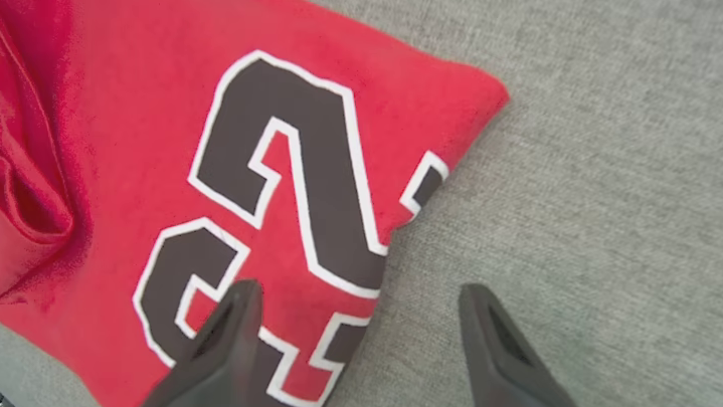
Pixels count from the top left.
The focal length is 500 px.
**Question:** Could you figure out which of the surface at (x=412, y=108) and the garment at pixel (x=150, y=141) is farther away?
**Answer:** It would be the garment at pixel (x=150, y=141).

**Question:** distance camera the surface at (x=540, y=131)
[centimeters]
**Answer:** 13.6 cm or so.

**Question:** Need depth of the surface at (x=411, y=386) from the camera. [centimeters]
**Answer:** Estimated at 14.3 cm.

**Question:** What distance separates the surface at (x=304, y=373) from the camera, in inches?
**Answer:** That's 5.0 in.

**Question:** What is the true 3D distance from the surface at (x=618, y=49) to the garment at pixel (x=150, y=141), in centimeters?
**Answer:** Roughly 13.3 cm in a straight line.

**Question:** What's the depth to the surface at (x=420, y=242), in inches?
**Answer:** It's about 5.7 in away.

